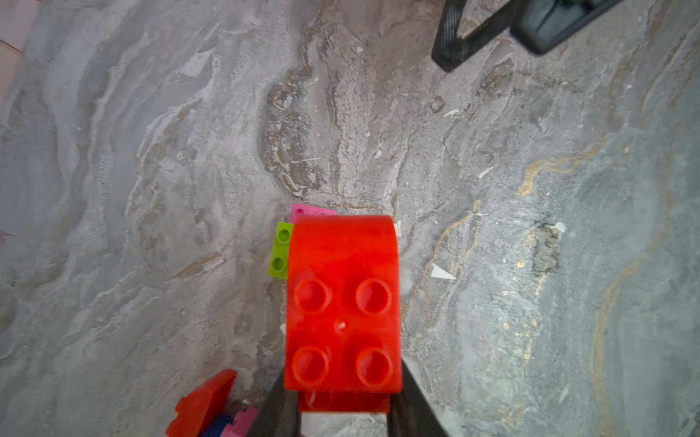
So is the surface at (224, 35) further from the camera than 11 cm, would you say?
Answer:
Yes.
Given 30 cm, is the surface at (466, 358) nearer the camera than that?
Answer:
Yes.
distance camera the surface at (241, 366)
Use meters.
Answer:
0.199 m.
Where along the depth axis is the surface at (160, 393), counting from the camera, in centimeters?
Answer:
20.4 cm.
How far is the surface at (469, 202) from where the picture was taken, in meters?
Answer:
0.194 m.
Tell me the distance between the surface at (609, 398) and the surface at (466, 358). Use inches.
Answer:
3.7 in.
